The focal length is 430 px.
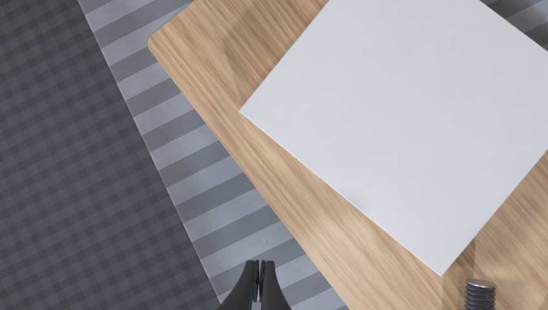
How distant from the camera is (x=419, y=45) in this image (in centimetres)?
28.3

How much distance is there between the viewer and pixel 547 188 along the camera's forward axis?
0.311m

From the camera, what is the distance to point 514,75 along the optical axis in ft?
0.913

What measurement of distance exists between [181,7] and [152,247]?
2.818ft

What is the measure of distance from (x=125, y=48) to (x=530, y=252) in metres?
0.341

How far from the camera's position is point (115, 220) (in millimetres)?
1096

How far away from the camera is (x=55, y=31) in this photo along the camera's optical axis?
1.126m

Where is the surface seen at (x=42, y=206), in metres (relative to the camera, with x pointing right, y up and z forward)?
(-0.597, -0.133, 1.111)

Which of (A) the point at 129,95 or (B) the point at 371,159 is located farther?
(A) the point at 129,95

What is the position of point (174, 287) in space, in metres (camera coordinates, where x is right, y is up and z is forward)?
(-0.250, -0.333, 1.079)

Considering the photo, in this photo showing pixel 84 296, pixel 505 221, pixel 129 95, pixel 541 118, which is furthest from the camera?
pixel 84 296

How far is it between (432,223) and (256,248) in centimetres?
12.8

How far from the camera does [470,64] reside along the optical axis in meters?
0.281

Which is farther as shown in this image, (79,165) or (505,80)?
(79,165)

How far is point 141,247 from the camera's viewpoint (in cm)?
108.8

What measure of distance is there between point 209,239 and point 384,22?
0.659ft

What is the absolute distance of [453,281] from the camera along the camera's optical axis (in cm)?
31.4
